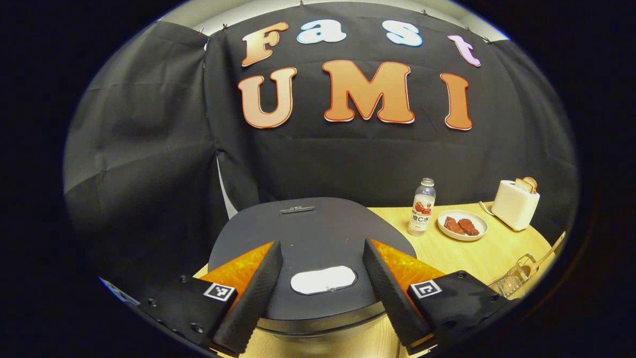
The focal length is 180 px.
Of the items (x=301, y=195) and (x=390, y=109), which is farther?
(x=301, y=195)

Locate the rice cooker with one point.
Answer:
[313, 240]

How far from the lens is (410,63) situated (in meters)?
0.488

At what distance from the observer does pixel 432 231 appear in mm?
445

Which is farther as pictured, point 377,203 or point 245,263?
point 377,203

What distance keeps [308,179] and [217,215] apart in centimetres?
58.3

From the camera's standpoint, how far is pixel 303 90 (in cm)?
63.3

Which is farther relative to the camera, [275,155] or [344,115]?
[275,155]

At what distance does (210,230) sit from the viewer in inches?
30.37

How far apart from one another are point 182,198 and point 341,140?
2.527 ft

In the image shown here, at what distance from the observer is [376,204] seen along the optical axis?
0.726m

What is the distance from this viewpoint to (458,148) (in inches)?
21.83

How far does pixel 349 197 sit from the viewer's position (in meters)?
0.748

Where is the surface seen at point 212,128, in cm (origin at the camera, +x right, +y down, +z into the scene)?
(-58.3, -31.5, 78.3)

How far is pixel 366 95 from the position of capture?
58.3 centimetres

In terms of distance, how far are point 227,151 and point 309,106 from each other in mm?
523

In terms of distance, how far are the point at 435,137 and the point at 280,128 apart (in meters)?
0.672

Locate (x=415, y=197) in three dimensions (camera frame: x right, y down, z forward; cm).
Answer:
(28.5, 6.3, 44.7)
